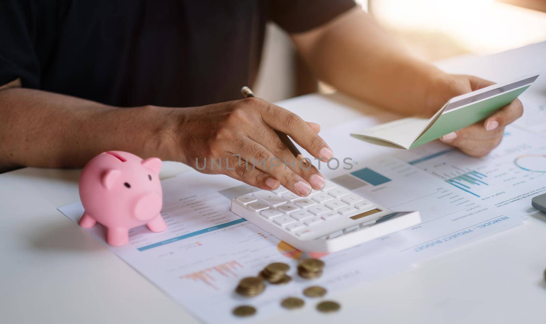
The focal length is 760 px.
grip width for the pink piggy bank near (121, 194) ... 0.076 m
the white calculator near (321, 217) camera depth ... 0.677 m
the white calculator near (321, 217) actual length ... 0.167 m
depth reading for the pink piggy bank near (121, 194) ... 0.636 m
